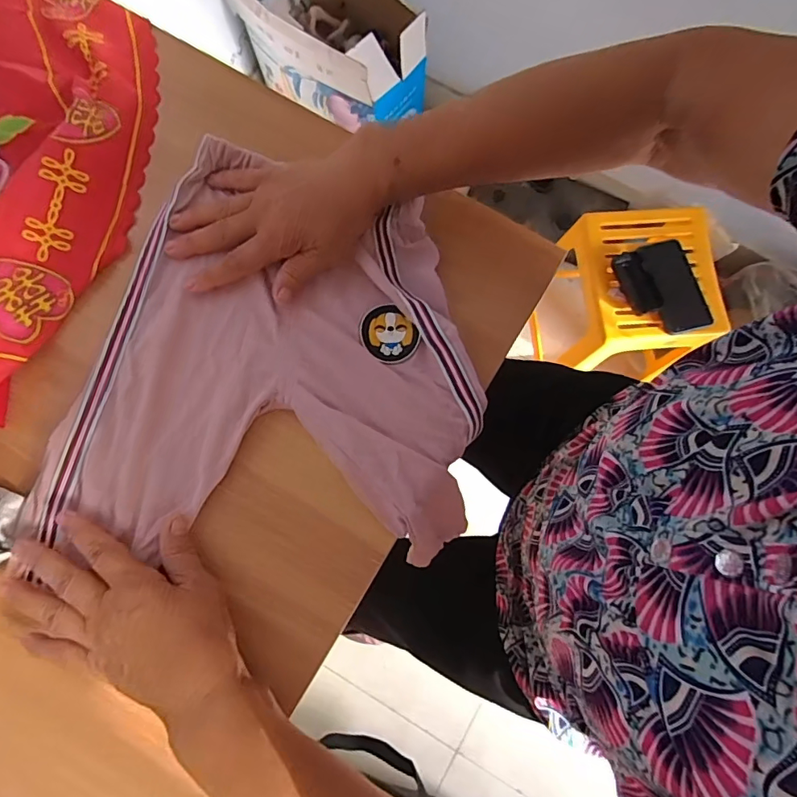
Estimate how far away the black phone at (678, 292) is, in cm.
82.3
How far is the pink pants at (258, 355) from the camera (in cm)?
37.9
